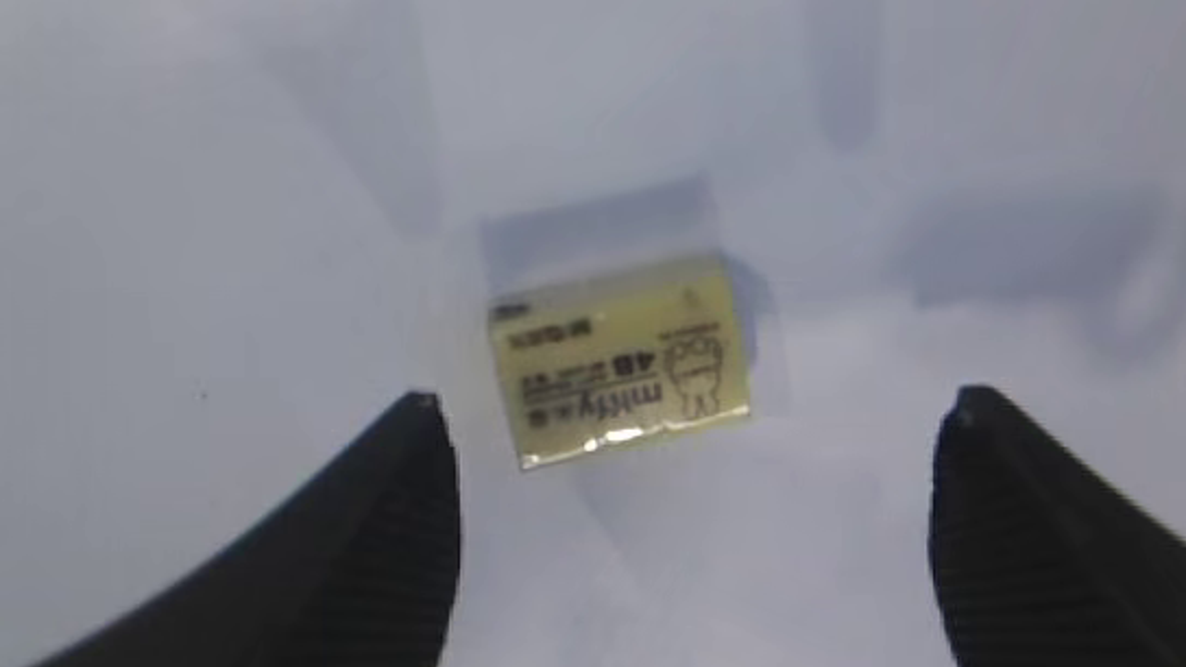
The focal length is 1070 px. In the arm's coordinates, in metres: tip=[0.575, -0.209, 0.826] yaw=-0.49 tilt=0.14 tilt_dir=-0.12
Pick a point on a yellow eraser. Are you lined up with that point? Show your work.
Yellow eraser: at (626, 358)
Going straight down, the gripper lands at: (669, 337)
Offset right in the image ≈ -0.006 m
Offset up in the image ≈ -0.002 m
Image right, in the arm's axes = (cos(yaw), sin(yaw)) = (cos(-0.49), sin(-0.49)) = (0.882, -0.471)
Image up, in the arm's axes = (-sin(yaw), cos(yaw)) = (0.471, 0.882)
Move = offset right × image right + offset up × image up = -0.006 × (0.882, -0.471) + (-0.002) × (0.471, 0.882) = (-0.006, 0.001) m
Goal = tip + move = (0.575, -0.209) + (-0.006, 0.001) = (0.569, -0.208) m
Length of the move = √((-0.006)² + 0.001²) = 0.006 m
Lined up (within 0.02 m)? 0.006 < 0.02, so yes
